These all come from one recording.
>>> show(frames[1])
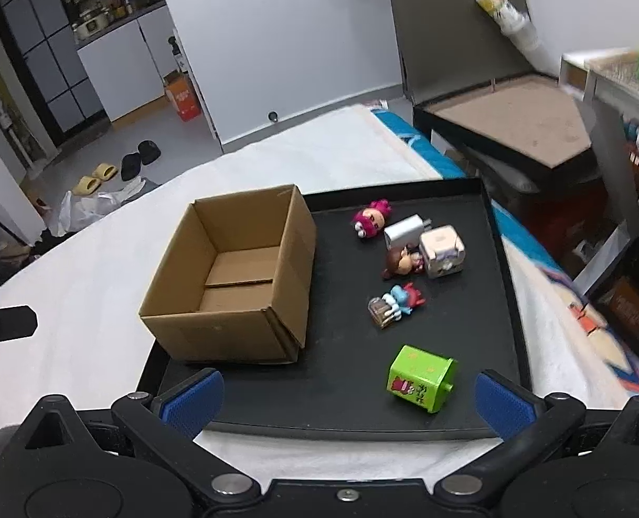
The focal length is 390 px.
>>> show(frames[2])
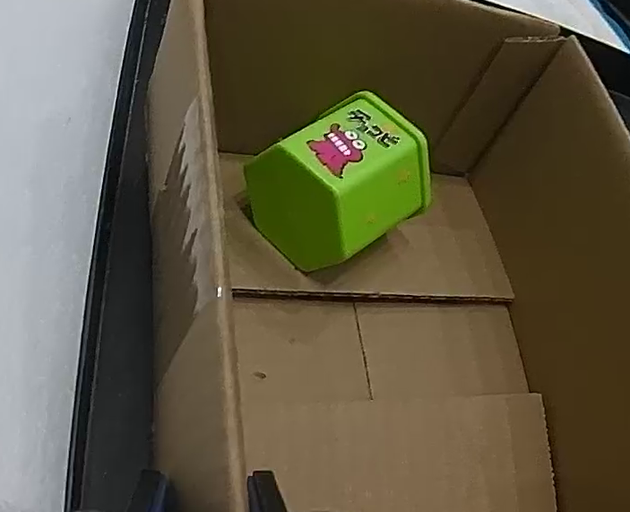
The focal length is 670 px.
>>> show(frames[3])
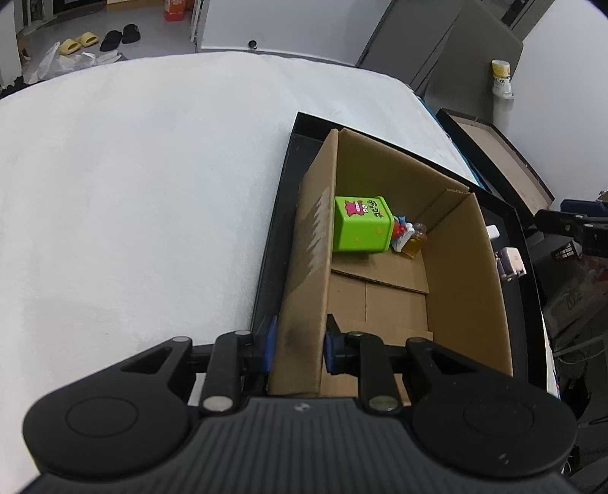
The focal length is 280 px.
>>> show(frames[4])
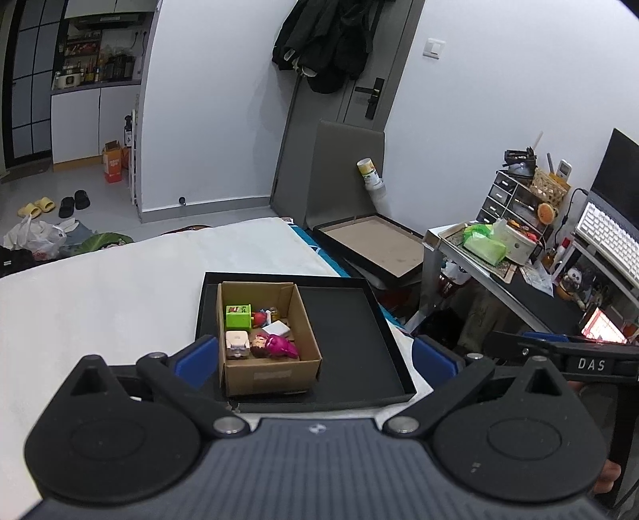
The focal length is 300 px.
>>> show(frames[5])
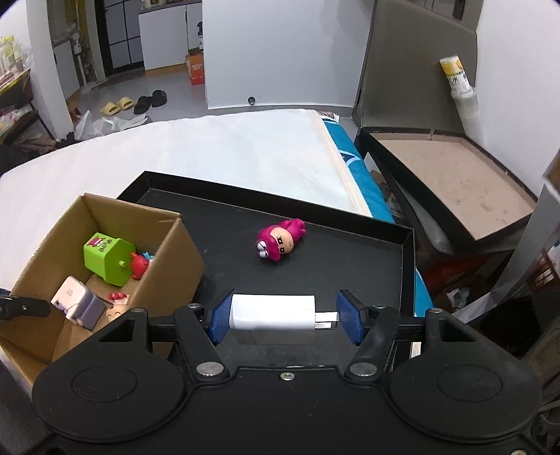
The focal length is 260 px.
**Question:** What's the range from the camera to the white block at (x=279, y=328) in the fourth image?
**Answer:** 58 cm

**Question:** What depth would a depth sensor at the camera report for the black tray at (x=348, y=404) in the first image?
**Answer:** 37 cm

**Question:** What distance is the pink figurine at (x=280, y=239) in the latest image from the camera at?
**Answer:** 30 cm

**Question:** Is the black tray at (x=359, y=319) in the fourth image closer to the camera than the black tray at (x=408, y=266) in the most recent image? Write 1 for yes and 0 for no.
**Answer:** 0

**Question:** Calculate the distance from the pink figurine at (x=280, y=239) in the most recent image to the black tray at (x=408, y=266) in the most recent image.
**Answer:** 16 cm

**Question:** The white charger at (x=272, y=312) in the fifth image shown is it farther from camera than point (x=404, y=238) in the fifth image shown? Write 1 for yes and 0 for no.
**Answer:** 0

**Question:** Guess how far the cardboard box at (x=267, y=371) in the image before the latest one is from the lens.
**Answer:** 43 cm

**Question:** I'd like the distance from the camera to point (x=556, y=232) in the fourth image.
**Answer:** 72 cm

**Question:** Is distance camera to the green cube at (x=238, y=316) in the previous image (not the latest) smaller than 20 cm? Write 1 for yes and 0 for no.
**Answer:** 0

